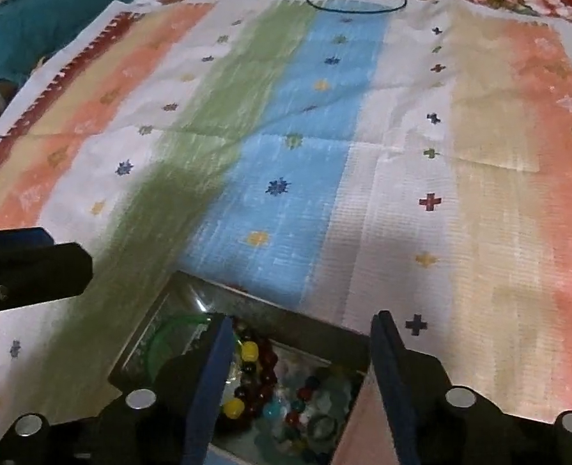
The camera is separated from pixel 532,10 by 53.9 cm.
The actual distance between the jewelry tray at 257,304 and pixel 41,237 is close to 13.2 cm.
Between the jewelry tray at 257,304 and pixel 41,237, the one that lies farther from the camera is the jewelry tray at 257,304.
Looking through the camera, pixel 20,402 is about 25.7 cm away.
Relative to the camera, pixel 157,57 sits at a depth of 57.9 cm.
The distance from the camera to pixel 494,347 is 24.3 cm.
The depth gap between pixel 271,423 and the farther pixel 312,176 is 13.1 cm.
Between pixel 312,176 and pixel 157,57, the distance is 39.4 cm.
